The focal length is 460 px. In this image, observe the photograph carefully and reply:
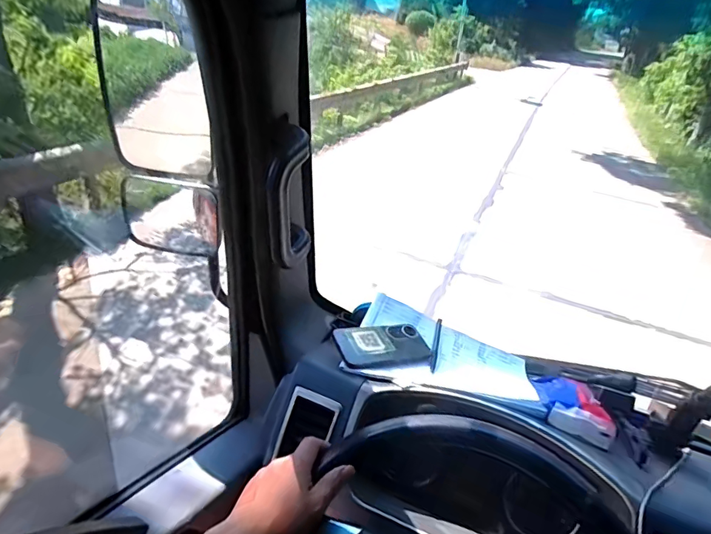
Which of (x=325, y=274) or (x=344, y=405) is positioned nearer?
(x=344, y=405)

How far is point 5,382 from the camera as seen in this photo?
234.3 cm

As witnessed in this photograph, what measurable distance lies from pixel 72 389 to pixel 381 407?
2.232 meters

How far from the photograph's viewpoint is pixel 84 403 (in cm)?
229.5

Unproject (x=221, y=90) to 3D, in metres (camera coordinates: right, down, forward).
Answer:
(-0.152, -0.199, 0.523)

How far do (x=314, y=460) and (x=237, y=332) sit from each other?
30.6cm

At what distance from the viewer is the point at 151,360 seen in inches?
104.02

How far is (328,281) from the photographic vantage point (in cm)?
264.7

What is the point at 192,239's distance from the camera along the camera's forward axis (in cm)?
111.6

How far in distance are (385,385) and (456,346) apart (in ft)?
0.643

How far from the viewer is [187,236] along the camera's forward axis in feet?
3.633

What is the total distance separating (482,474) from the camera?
65.3cm

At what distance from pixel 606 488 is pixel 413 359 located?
0.301 m

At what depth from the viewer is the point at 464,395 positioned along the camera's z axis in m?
0.653

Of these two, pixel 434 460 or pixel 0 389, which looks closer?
pixel 434 460

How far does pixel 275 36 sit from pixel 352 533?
1.770 feet

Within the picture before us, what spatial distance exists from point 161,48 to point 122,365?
179.6 cm

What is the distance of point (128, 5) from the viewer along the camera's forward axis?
1.227m

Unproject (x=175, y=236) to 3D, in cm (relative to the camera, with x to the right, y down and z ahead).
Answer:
(-42.9, -7.2, 110.2)

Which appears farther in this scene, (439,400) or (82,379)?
(82,379)

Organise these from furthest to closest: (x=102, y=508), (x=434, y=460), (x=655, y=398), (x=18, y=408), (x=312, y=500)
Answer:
1. (x=18, y=408)
2. (x=655, y=398)
3. (x=434, y=460)
4. (x=102, y=508)
5. (x=312, y=500)

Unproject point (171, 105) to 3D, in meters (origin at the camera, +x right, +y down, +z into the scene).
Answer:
(-0.601, -0.530, 1.514)

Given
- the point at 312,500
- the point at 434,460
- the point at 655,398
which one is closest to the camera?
the point at 312,500
